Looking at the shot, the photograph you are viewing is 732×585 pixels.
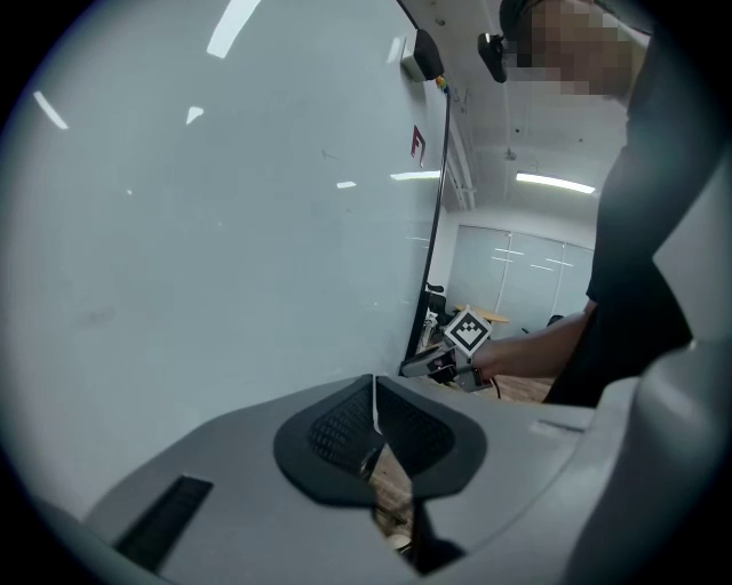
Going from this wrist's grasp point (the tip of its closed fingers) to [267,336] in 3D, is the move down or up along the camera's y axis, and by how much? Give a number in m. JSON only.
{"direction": "up", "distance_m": 0.021}

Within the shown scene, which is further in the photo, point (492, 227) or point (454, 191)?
point (492, 227)

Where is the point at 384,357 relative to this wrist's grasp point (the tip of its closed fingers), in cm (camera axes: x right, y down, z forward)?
(2.3, 6.5, 18.8)

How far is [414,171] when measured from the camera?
0.231 meters

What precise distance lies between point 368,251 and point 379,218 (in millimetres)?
41

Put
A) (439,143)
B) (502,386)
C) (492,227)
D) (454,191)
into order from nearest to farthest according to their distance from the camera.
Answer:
(439,143), (502,386), (454,191), (492,227)

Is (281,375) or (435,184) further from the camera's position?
(435,184)

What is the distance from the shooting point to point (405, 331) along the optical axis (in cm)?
35.8

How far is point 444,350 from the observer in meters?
0.314

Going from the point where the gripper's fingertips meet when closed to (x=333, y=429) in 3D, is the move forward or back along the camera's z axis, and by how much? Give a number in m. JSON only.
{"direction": "back", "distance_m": 0.043}

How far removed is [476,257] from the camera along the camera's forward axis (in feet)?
9.878

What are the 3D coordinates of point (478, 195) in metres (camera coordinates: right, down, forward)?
(2.236, -1.932, 2.864)

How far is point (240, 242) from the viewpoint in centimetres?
8.4

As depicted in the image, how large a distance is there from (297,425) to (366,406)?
0.047m

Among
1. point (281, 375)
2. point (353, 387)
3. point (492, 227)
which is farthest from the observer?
point (492, 227)

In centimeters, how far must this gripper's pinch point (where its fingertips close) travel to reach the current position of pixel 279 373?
8.2

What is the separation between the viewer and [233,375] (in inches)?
3.67

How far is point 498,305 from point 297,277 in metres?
3.715

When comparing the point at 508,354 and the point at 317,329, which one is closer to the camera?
the point at 317,329

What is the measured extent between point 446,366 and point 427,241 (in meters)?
0.257

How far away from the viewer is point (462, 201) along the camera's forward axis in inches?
110.71

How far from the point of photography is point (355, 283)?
181 mm

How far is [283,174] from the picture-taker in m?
0.091

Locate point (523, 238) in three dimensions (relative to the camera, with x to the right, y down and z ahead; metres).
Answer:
(2.911, -1.001, 2.505)

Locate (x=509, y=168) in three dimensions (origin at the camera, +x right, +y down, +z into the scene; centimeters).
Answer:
(217.1, -188.9, 185.1)

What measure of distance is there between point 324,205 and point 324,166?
0.031m

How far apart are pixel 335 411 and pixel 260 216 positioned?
114 millimetres
